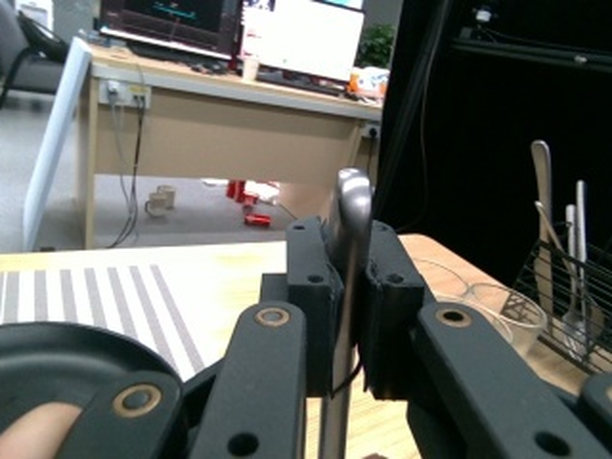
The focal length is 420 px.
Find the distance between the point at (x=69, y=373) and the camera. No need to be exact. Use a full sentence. The distance between the lens and the point at (x=69, y=373) is 1 foot.
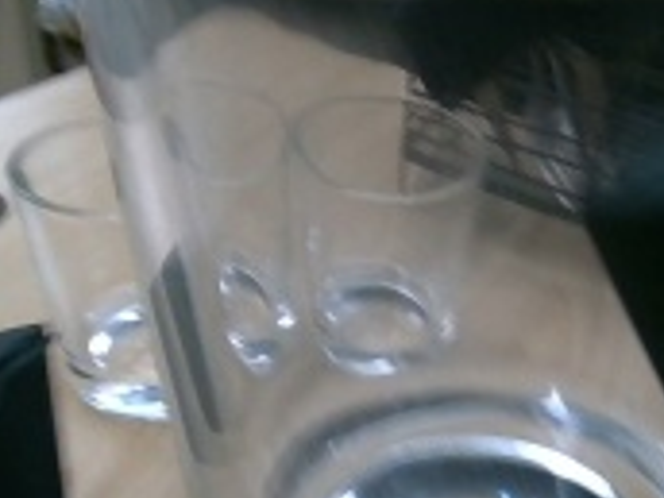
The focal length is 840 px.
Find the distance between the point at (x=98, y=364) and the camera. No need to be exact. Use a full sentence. The distance between the lens and the point at (x=98, y=364) is 1 foot.
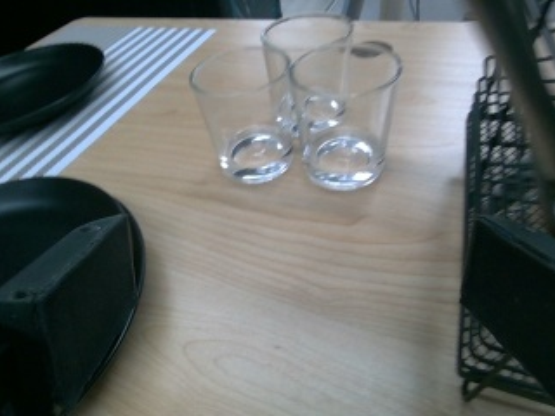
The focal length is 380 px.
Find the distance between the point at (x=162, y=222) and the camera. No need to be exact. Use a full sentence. The distance between the lens and the point at (x=162, y=222) is 1 foot.
